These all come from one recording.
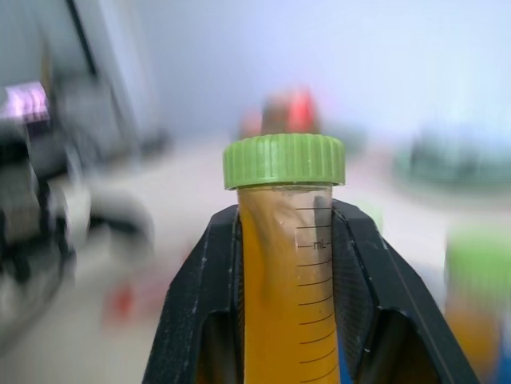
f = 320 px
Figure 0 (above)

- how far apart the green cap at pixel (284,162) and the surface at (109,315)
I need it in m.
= 0.310
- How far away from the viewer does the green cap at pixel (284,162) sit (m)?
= 0.078
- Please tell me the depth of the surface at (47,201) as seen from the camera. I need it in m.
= 0.185
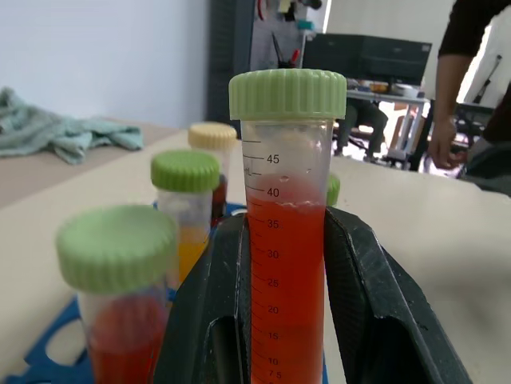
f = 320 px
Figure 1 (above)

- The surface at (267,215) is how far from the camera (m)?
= 0.090
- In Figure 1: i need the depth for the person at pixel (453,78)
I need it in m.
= 0.738
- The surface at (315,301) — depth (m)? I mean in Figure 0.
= 0.083
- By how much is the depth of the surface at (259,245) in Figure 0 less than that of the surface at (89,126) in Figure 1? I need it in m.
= 0.447
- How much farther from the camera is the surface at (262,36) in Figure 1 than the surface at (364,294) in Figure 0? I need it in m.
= 0.943
